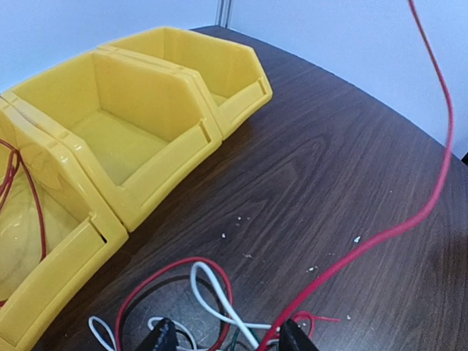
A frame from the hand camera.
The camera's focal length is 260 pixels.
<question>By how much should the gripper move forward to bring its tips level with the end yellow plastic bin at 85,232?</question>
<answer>The forward distance from the fingertips along the approach axis to the end yellow plastic bin at 85,232 is 57 millimeters.</answer>
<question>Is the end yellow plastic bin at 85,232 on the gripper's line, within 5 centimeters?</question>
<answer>no</answer>
